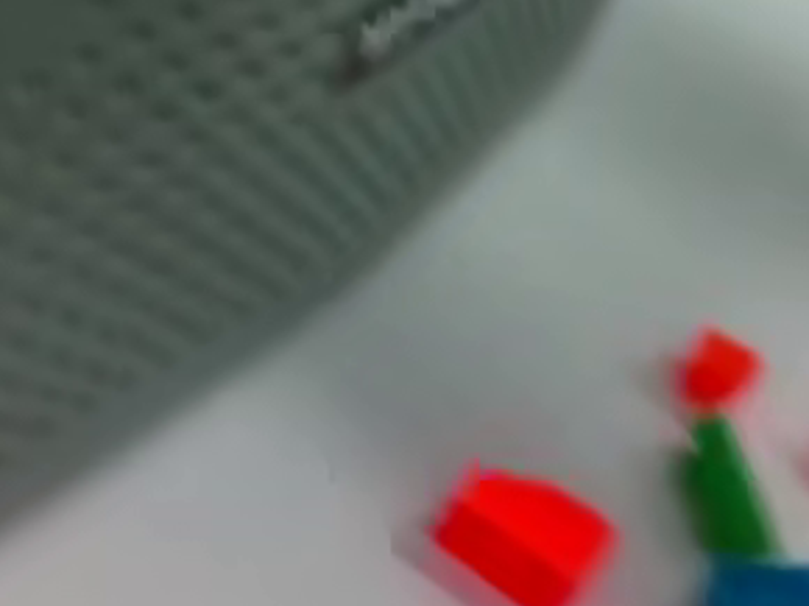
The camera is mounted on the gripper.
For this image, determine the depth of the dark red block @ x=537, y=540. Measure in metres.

Maybe 0.347 m.

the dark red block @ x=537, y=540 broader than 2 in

no

